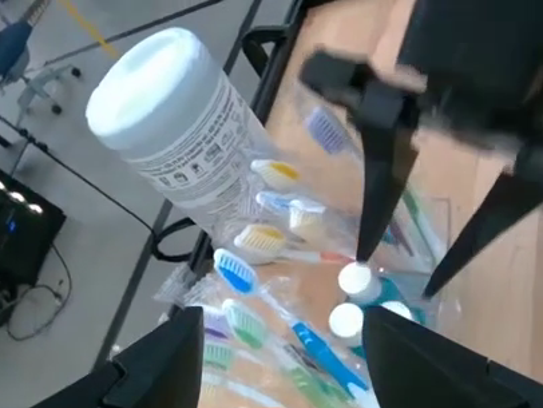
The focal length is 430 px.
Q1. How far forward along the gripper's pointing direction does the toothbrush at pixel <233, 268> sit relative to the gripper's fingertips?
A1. roughly 4.7 in

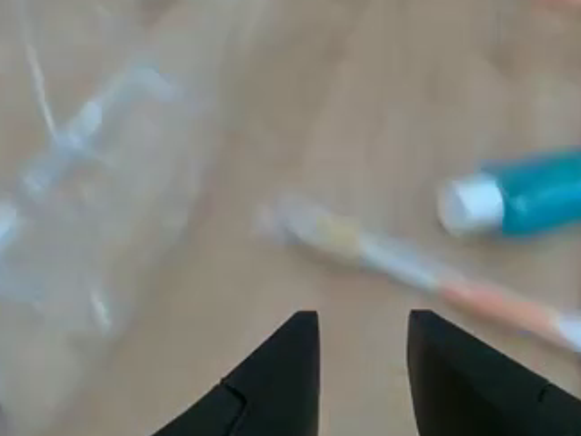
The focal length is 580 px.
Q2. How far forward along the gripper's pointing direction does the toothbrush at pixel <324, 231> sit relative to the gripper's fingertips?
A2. roughly 5.5 in

